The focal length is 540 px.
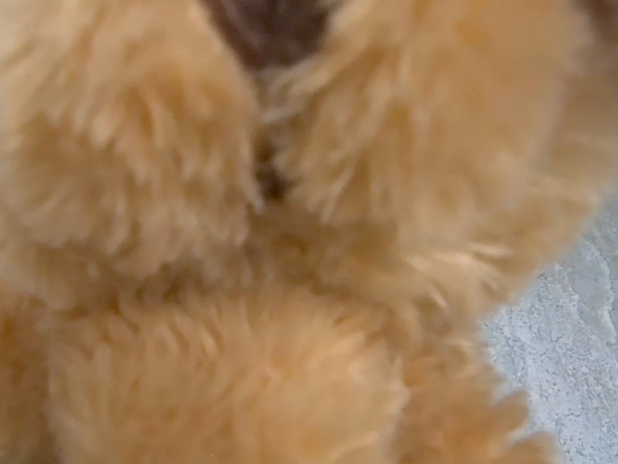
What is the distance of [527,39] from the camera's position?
57 millimetres

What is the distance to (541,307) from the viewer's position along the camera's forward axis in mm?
356

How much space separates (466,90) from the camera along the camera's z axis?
0.06 metres

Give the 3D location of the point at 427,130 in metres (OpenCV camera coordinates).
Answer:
(0.011, -0.009, 0.056)

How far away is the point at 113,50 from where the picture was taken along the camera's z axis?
4.9cm

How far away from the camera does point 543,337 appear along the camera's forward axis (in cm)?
34.1

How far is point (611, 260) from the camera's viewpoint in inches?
15.83

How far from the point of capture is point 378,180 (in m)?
0.06

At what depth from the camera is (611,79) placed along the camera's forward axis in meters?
0.07

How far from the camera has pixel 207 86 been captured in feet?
0.17

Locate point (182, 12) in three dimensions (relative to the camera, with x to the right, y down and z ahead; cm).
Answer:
(-1.2, -2.0, 5.0)

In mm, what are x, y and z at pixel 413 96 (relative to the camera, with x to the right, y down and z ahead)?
(10, -12, 54)

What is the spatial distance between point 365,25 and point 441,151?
14 millimetres
